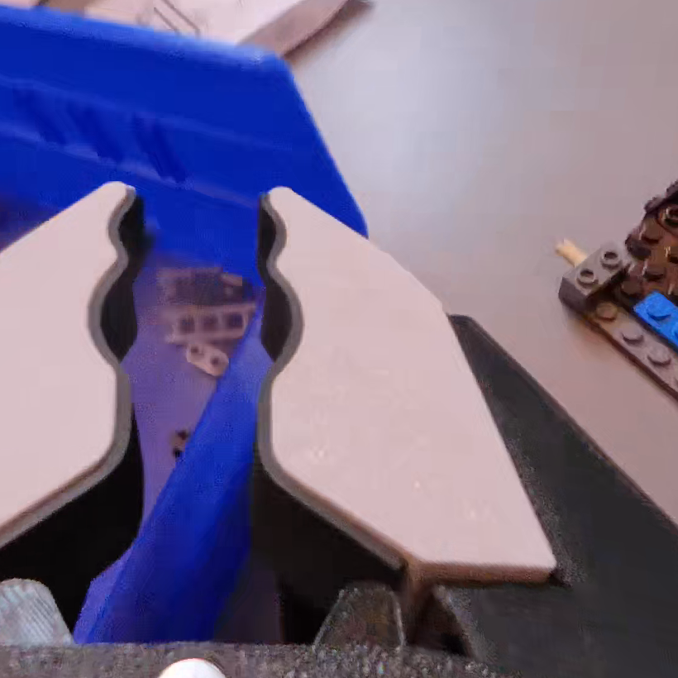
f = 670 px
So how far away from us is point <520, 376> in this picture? 9.2 cm
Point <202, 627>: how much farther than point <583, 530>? 8.4 cm
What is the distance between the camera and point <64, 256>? 9.6 cm
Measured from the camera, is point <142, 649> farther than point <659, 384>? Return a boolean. false
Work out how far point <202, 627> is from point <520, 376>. 10.7 cm
